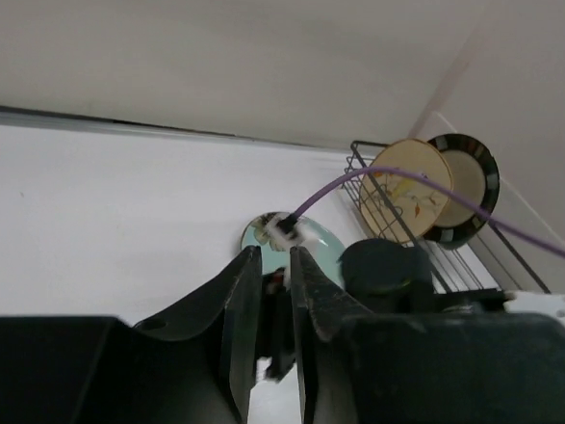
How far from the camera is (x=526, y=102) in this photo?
2.592 ft

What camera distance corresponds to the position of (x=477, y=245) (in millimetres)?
885

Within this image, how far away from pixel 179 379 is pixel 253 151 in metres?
0.761

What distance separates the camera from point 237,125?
2.668ft

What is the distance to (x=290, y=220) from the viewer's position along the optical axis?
1.205 feet

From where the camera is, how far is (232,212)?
646 millimetres

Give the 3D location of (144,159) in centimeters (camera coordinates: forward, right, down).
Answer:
(65.5, -23.9, -9.1)

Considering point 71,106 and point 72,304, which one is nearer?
point 72,304

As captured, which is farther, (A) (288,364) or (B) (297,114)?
(B) (297,114)

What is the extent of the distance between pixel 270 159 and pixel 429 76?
461 mm

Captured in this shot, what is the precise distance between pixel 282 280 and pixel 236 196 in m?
0.362

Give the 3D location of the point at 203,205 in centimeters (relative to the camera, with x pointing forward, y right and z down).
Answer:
(63.2, -13.2, -1.0)

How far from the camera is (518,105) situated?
2.640 ft

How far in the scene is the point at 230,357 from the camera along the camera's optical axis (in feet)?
0.250

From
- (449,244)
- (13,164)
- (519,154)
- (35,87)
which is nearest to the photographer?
(13,164)

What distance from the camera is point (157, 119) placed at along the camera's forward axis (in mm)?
731

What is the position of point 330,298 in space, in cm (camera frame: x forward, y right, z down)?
(9.1, 1.2, 2.1)

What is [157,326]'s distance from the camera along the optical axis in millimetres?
73

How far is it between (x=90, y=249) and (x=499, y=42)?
922mm

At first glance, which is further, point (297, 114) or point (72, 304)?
point (297, 114)

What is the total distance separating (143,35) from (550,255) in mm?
879

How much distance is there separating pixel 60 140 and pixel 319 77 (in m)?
0.506

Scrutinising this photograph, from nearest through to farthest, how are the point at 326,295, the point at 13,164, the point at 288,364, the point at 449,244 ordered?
1. the point at 326,295
2. the point at 288,364
3. the point at 13,164
4. the point at 449,244
